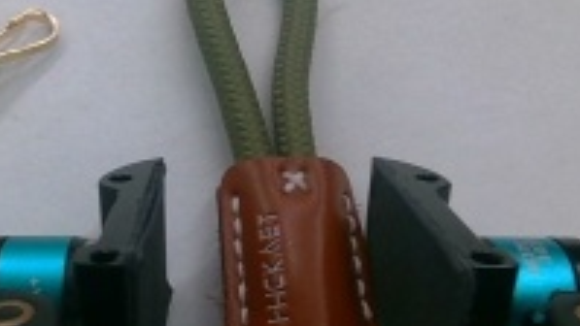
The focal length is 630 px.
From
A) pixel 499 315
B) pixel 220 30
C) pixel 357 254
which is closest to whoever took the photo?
pixel 499 315

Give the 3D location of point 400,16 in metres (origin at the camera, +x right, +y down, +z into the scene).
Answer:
(0.023, -0.031, 0.142)

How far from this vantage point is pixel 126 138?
0.122 m

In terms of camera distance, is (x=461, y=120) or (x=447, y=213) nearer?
(x=447, y=213)

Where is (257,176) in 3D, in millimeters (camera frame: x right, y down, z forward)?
(-6, 2, 104)

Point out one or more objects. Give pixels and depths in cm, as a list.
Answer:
- keychain [292, 263]: 9.6 cm

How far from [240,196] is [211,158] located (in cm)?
2.1

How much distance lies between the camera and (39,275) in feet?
0.243

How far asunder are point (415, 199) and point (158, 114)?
6.0 cm

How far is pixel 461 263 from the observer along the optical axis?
2.83 inches

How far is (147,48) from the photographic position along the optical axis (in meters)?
0.133

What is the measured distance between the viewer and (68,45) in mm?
131

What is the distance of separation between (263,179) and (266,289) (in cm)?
1.9

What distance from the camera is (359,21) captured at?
0.141m

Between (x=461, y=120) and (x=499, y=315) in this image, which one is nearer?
(x=499, y=315)

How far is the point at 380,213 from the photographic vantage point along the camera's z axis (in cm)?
9.4

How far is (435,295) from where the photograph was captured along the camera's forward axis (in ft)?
0.251

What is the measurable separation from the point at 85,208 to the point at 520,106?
88mm
